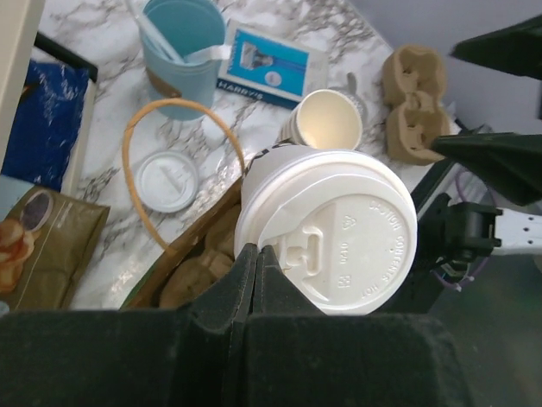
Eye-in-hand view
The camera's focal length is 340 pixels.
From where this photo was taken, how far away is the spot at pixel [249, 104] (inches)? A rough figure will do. Around 23 inches.
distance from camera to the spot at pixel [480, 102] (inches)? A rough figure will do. Around 27 inches.
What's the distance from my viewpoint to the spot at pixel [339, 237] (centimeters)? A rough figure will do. Around 15 centimeters.
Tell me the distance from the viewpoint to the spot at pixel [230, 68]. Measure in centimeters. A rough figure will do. Around 55 centimeters.
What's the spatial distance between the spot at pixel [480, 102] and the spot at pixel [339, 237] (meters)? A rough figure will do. Around 0.71 meters.
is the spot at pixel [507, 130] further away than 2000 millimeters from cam No.
